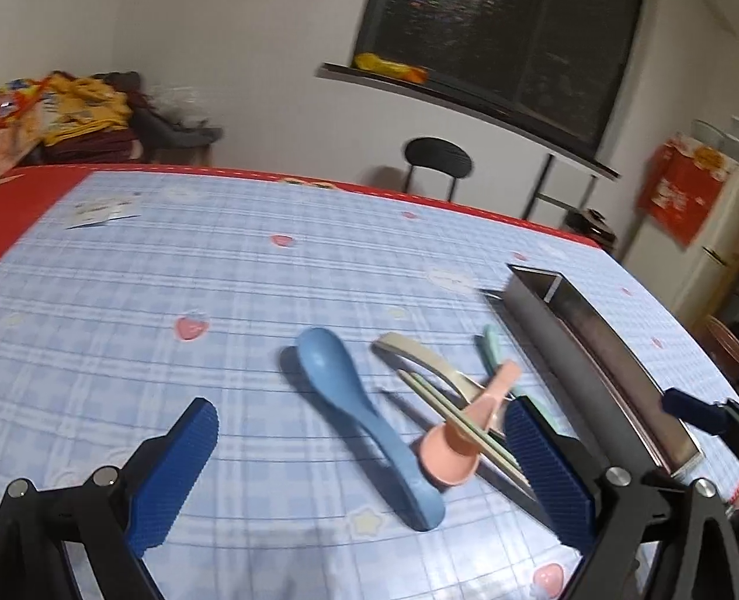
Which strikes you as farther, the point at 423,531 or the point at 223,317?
the point at 223,317

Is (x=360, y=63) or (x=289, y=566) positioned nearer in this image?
(x=289, y=566)

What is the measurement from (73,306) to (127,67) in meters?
1.136

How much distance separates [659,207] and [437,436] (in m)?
2.077

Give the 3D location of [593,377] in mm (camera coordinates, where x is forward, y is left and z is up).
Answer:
(256, -189, -64)

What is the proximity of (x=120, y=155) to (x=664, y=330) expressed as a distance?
3.626ft

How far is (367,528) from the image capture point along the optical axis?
0.521 feet

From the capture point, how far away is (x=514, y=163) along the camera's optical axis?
1400 mm

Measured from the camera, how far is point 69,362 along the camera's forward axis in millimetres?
176

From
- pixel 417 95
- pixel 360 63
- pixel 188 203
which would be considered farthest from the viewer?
pixel 417 95

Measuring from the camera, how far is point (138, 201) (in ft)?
1.199

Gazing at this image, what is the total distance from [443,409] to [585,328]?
0.249 meters

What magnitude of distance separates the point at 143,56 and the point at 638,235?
8.118 feet

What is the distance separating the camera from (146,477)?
0.063 meters

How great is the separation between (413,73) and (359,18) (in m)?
0.277

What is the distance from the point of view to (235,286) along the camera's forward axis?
0.290 m

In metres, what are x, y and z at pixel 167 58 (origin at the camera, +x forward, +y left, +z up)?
(0.846, 0.658, 0.796)

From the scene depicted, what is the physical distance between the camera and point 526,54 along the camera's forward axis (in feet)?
3.960

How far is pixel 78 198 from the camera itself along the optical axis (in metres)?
0.340

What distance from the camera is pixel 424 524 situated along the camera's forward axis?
163mm

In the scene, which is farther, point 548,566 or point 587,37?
point 587,37

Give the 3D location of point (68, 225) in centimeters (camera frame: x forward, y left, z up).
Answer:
(29.1, 33.4, 8.5)

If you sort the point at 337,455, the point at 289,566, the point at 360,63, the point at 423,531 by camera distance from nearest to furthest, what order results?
1. the point at 289,566
2. the point at 423,531
3. the point at 337,455
4. the point at 360,63
